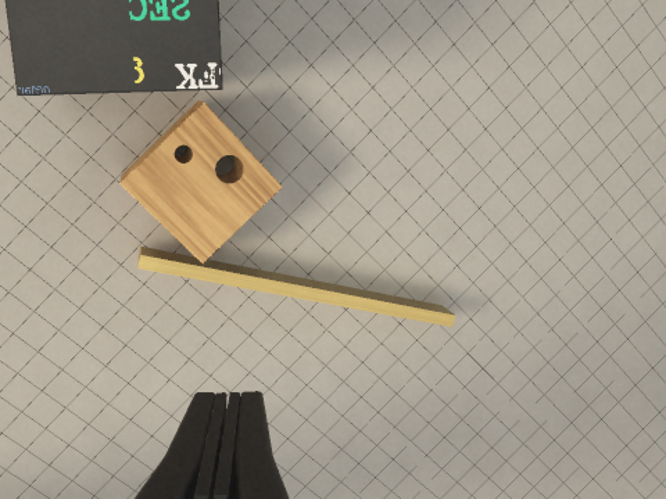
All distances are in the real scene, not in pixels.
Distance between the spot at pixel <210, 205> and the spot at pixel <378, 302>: 13 cm
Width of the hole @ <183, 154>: 1 cm
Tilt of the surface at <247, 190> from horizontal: 0°
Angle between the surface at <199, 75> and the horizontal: 0°
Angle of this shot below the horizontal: 68°
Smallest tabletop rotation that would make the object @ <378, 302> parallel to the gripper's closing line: 15°
